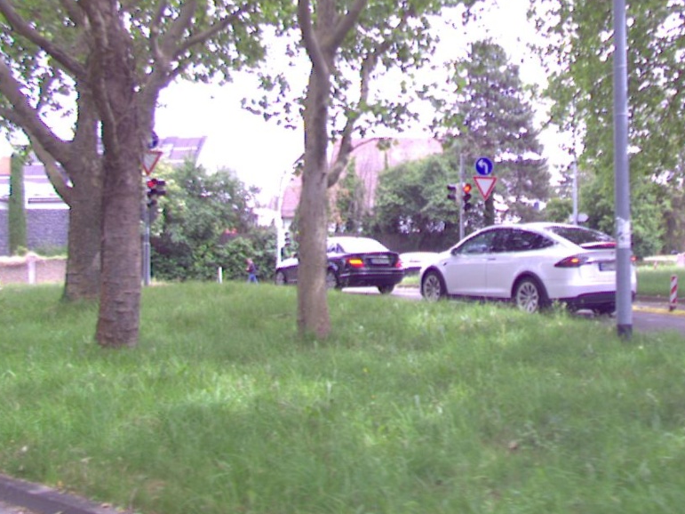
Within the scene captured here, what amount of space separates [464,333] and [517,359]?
69.6 inches

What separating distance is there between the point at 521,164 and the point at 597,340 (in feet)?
150

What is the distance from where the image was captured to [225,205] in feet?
167

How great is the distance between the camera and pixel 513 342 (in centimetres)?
1032

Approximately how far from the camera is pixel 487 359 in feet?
31.0

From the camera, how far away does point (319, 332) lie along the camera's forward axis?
1158 cm

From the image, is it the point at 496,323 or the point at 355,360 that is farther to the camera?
the point at 496,323

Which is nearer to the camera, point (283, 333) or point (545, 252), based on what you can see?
point (283, 333)

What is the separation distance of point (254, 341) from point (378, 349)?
1.59 meters

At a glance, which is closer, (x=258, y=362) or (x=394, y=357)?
(x=394, y=357)

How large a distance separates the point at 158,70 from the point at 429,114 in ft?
12.5

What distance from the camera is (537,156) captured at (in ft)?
176

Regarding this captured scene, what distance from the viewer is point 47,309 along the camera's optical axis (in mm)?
16706

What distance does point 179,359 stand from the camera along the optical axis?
395 inches

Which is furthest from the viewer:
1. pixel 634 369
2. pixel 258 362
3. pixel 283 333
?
pixel 283 333

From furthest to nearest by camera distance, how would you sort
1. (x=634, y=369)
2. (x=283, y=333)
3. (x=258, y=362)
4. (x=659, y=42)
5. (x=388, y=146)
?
(x=659, y=42) > (x=388, y=146) > (x=283, y=333) > (x=258, y=362) > (x=634, y=369)

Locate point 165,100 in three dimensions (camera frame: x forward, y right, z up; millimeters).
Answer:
(10991, -2072, 1829)

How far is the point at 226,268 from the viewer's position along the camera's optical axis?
50.8 meters

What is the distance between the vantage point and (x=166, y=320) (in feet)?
47.4

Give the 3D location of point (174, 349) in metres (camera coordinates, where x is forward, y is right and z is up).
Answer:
(10.57, -1.88, -1.02)

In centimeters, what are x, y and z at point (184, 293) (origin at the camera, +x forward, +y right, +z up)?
(1938, -325, -75)

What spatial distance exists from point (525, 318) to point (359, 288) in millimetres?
5169

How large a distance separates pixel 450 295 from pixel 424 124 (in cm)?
292
